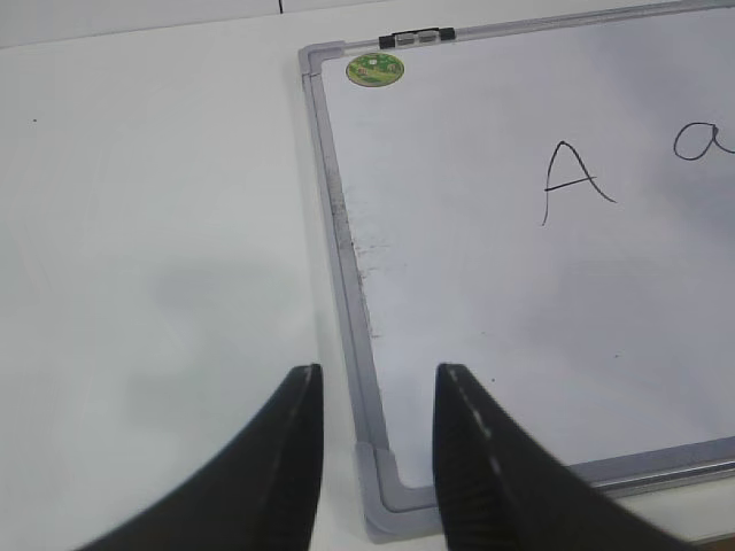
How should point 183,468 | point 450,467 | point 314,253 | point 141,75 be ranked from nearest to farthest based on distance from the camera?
point 450,467 → point 183,468 → point 314,253 → point 141,75

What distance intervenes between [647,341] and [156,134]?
16.37 inches

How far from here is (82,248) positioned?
0.417 meters

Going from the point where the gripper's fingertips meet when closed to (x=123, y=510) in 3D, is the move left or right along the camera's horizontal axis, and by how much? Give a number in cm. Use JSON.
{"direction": "left", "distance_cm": 13.0}

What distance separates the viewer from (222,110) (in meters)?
0.514

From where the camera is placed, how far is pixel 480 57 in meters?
0.538

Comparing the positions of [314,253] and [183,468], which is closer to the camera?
[183,468]

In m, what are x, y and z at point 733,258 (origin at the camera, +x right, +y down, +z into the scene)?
(0.240, 0.002, 0.374)

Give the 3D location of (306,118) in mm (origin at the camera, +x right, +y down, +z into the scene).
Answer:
(-55, -122, 500)

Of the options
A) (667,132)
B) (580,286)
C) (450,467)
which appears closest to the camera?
(450,467)

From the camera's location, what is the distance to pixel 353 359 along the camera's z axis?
1.119 feet

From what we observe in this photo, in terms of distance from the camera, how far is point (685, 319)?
0.346 meters

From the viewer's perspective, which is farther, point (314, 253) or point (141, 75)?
point (141, 75)

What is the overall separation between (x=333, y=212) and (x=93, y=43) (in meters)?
0.369

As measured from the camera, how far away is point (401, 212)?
0.416 meters

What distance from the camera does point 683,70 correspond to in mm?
506

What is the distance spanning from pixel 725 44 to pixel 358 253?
0.413 metres

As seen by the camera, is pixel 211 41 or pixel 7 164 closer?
pixel 7 164

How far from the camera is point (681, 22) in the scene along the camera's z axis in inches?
21.81

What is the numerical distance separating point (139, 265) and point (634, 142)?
0.389 metres

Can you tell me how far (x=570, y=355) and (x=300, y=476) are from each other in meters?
0.277

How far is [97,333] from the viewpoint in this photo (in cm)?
36.9

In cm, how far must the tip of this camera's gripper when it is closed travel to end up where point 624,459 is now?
22.8

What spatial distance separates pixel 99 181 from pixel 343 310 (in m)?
0.244

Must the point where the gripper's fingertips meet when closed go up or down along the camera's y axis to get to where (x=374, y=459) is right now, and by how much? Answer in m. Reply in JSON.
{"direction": "down", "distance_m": 0.071}

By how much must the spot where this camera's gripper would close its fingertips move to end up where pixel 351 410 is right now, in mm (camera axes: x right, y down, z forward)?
(-12, 53, 203)

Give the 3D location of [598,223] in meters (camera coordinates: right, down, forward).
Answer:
(0.162, -0.023, 0.399)
